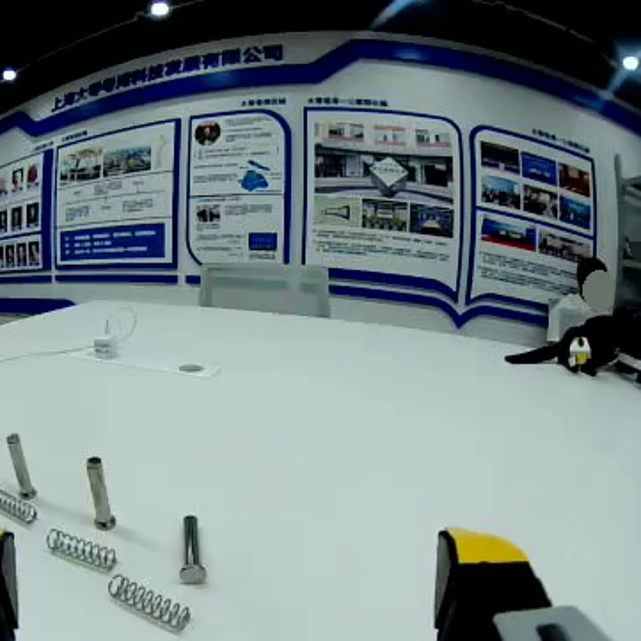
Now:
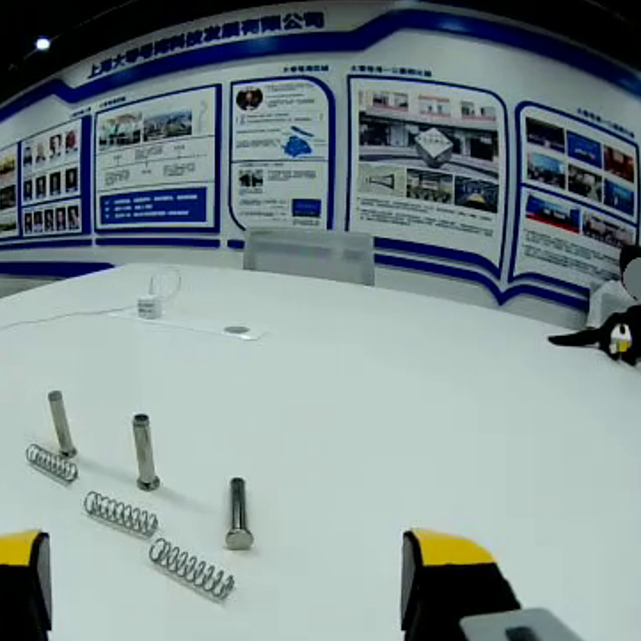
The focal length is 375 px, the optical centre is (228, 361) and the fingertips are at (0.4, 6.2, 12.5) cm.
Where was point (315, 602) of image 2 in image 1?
[271, 631]
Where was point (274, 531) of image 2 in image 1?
[227, 565]
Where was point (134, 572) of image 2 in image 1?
[94, 606]
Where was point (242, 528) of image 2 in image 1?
[195, 563]
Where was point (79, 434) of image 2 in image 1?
[37, 475]
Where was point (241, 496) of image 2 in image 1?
[194, 533]
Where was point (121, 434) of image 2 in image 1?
[78, 475]
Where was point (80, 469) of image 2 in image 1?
[39, 510]
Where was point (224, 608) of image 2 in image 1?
[182, 638]
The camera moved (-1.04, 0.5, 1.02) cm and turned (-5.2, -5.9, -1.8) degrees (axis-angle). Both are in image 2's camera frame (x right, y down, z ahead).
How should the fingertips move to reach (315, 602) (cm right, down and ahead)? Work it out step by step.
Same point in image 1: (271, 631)
Lens distortion: too large to triangulate
Depth ≈ 17.1 cm
Right of the camera ≈ 4.8 cm
Down from the camera ≈ 13.3 cm
Offset = (right, down, depth) - fingertips = (4.8, 13.3, 17.1) - (0.4, 6.2, 12.5) = (4.4, 7.1, 4.6) cm
Between the fingers? no
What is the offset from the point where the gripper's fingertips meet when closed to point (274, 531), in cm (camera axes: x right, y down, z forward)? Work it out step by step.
Same point in image 1: (227, 565)
Lens distortion: too large to triangulate
Depth ≈ 22.5 cm
Right of the camera ≈ 3.0 cm
Down from the camera ≈ 11.1 cm
Offset = (right, down, depth) - fingertips = (3.0, 11.1, 22.5) - (0.4, 6.2, 12.5) = (2.6, 4.9, 10.0) cm
Between the fingers? no
